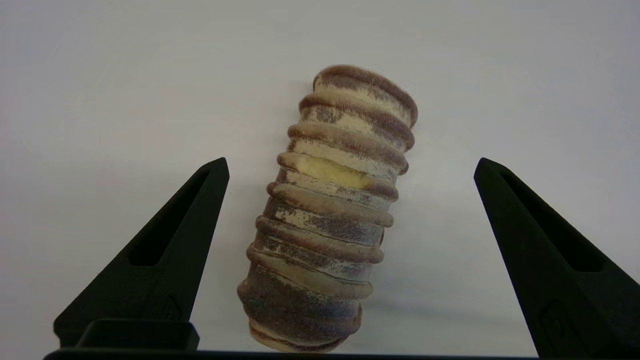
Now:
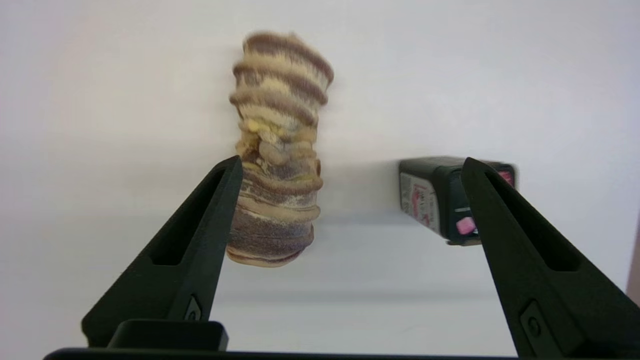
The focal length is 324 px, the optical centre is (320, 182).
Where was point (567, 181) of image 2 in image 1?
out of view
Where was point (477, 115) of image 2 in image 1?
out of view
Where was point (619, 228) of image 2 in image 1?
out of view
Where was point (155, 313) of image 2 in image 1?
on the gripper
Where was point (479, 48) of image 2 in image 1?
out of view
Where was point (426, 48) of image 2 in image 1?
out of view
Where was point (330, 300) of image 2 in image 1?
out of view
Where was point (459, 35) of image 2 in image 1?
out of view
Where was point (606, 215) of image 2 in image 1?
out of view
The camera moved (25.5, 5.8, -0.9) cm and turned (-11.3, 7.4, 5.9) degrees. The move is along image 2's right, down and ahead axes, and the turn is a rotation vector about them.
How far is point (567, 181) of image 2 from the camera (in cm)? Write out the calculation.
Same point in image 1: out of view, so can't triangulate
Depth by eye ≈ 30.7 cm
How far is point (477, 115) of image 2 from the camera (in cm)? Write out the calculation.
Same point in image 1: out of view, so can't triangulate
Depth by eye ≈ 28.8 cm
